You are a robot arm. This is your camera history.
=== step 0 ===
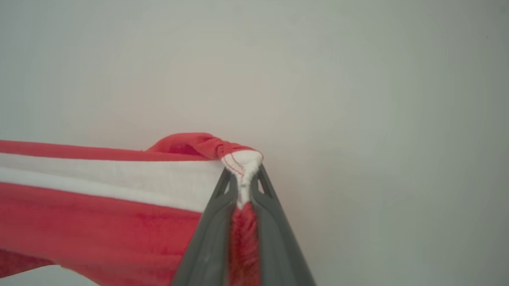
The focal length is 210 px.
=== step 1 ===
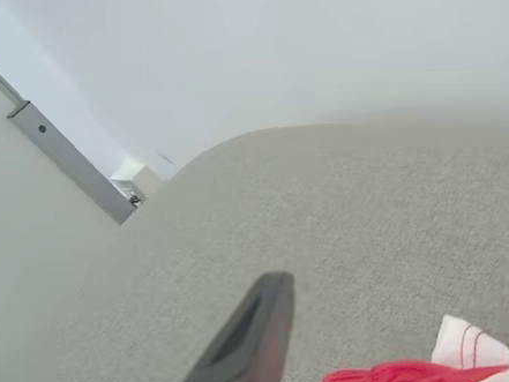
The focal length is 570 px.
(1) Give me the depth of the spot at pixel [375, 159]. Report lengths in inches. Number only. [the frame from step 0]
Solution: 8.1
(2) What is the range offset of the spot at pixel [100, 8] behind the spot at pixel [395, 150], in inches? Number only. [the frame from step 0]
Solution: 4.4
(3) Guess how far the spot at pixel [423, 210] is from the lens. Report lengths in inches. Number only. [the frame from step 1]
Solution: 13.5
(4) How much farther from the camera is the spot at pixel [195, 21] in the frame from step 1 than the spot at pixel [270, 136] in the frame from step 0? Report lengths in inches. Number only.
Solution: 20.2
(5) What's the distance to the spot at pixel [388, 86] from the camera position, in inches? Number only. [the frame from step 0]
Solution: 8.3
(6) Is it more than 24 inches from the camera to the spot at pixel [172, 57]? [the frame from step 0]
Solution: nope
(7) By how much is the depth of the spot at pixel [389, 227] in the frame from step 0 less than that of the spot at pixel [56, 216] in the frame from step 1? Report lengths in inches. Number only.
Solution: 35.9
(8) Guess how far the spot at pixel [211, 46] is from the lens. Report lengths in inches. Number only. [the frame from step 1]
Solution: 30.6
